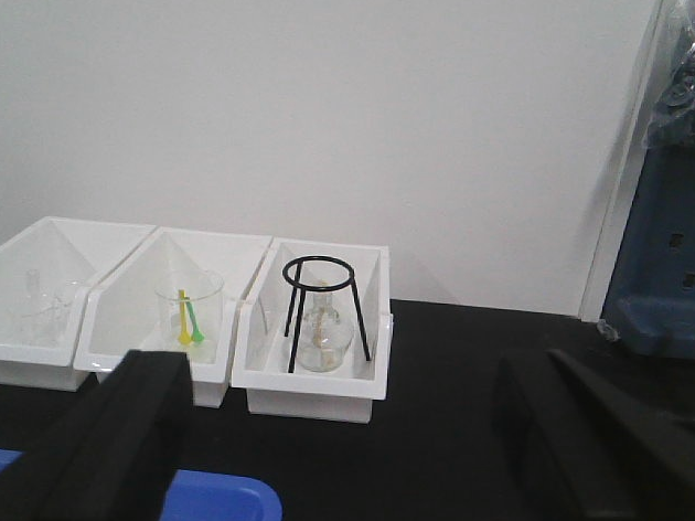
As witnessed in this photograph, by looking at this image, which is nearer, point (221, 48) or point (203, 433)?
point (203, 433)

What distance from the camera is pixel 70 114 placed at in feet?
2.442

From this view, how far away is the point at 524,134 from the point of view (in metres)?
0.707

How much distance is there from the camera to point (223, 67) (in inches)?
27.60

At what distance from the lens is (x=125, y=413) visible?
0.089m

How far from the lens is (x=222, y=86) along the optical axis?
2.334ft

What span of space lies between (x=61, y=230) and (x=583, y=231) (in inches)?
28.02

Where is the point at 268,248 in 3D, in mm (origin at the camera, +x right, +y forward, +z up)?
(-101, 704, 15)

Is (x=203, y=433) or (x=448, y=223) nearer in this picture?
(x=203, y=433)

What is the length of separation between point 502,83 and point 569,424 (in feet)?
2.176

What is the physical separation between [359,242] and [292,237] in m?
0.097

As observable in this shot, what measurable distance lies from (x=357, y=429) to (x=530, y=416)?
506mm

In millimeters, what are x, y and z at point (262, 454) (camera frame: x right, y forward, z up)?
(-82, 537, -187)

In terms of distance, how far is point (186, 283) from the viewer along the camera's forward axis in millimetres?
741

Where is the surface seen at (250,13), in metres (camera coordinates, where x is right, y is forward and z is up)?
(-0.119, 0.670, 0.305)

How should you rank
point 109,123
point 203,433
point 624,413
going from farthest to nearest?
point 109,123
point 203,433
point 624,413

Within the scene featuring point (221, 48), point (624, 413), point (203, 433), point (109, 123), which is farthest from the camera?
point (109, 123)

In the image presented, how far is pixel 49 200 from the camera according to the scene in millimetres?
803

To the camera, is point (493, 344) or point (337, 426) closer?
point (337, 426)

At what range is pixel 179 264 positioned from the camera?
74.0 cm

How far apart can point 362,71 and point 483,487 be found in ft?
1.621

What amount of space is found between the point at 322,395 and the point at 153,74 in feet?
1.537

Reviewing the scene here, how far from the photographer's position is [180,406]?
0.104 metres
